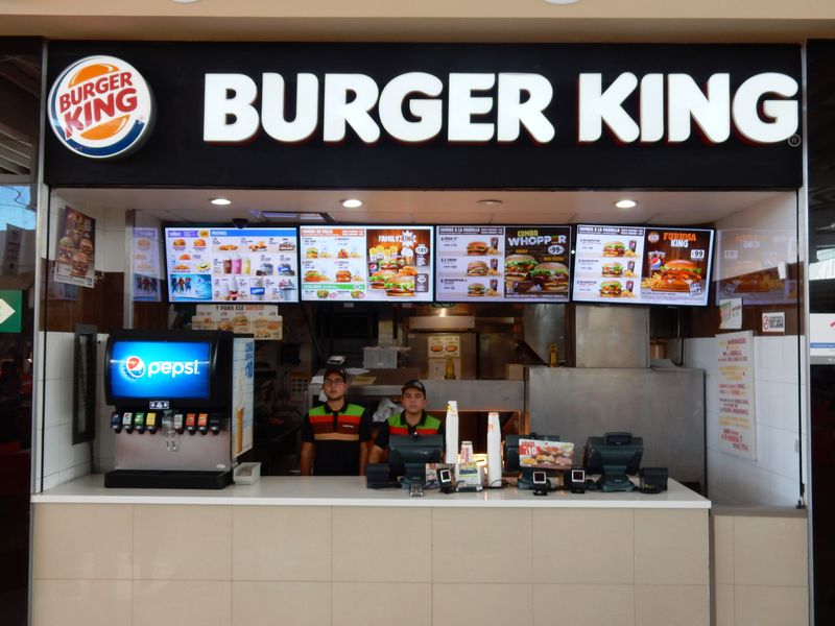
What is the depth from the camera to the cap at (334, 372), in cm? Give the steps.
Opposite edges: (323, 375), (347, 375)
Real span across the view ≈ 18.1 cm
Span in the image = 347 − 323 = 24 px
Focal length ≈ 720 px
Depth = focal length × real span / span in the image = 720 × 18.1 / 24 = 543.0 cm
